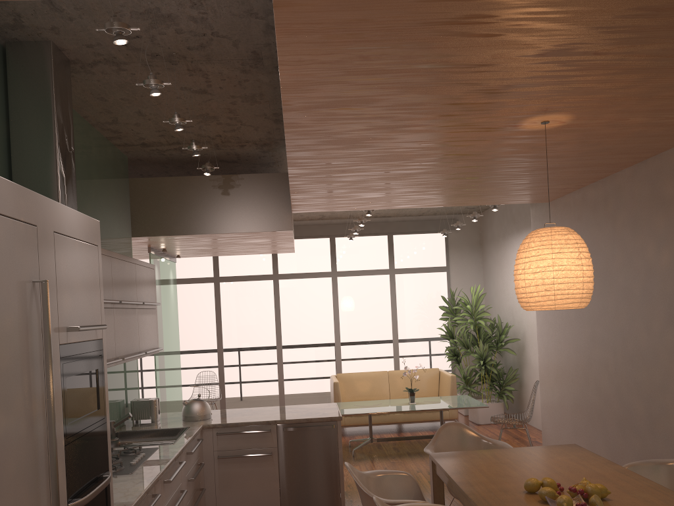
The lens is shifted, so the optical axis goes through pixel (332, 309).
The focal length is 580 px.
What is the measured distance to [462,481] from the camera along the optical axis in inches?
129

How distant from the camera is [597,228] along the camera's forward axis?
494 cm

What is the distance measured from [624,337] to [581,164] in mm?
1420

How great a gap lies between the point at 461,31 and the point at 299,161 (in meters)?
1.81

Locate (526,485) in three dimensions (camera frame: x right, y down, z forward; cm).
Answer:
(101, 92, 304)

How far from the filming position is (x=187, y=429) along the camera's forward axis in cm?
478

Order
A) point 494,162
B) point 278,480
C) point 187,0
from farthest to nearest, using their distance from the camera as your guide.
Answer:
point 278,480 > point 494,162 > point 187,0

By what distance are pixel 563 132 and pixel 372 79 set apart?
4.93 ft

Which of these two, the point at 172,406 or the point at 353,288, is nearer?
the point at 172,406

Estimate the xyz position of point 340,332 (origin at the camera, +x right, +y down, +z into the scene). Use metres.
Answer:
(0.14, 0.40, 10.16)

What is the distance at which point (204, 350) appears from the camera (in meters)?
10.0

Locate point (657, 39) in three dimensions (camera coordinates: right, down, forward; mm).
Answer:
(1247, -1035, 2227)

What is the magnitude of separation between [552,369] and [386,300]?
14.8 feet

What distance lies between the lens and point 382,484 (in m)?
3.89

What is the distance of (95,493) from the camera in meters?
2.32

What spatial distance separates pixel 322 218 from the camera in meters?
9.96

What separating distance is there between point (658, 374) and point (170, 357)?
5296 mm

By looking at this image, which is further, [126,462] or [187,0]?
[126,462]

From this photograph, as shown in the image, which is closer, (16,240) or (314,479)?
(16,240)

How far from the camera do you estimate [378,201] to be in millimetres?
5322

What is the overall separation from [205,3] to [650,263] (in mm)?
3433

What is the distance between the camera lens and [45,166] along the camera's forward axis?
10.6 feet

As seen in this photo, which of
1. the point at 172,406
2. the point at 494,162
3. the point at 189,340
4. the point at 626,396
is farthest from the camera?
the point at 189,340
